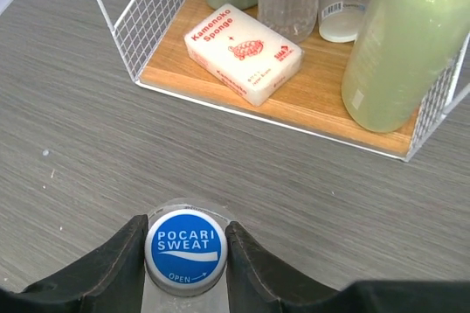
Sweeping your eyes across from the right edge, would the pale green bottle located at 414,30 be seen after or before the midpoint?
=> before
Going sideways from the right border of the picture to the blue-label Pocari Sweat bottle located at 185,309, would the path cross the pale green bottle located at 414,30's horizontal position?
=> yes
